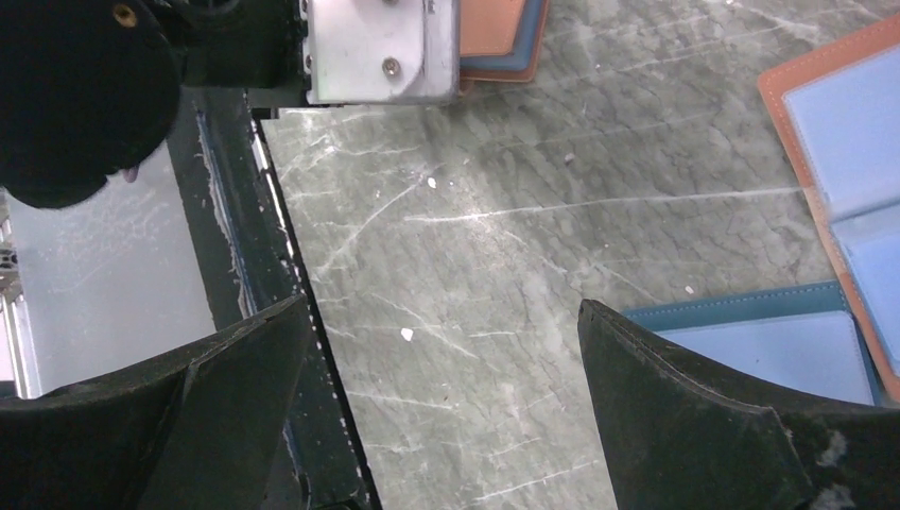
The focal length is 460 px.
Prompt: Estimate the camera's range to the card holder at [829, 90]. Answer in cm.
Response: ~19.8cm

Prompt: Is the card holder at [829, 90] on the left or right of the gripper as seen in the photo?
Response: Right

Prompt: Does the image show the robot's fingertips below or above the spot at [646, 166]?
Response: Below

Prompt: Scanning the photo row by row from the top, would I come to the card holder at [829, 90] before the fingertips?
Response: Yes

